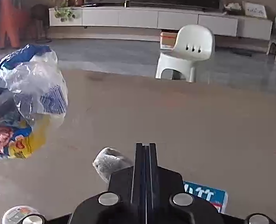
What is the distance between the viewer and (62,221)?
75 mm

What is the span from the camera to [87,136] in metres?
0.437

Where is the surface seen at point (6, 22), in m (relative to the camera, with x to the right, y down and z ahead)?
(-1.600, -1.050, 2.458)

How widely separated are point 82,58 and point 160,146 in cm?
202.9

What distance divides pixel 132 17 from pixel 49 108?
2.654 m

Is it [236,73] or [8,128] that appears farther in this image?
[236,73]

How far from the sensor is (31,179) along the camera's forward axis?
13.31 inches

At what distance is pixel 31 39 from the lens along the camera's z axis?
114.98 inches

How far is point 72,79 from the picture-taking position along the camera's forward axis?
0.663 meters

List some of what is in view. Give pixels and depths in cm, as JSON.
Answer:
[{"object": "grey wad", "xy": [109, 160], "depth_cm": 33.3}]

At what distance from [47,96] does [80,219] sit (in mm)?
118

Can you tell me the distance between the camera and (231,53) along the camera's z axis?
101.59 inches

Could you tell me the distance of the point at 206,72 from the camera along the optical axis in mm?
1552

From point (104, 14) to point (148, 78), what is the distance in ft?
7.402

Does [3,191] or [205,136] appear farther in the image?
[205,136]

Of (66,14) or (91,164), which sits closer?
(91,164)

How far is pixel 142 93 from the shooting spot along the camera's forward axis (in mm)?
597

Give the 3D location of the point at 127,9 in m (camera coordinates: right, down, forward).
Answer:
(-0.129, -1.158, 2.571)
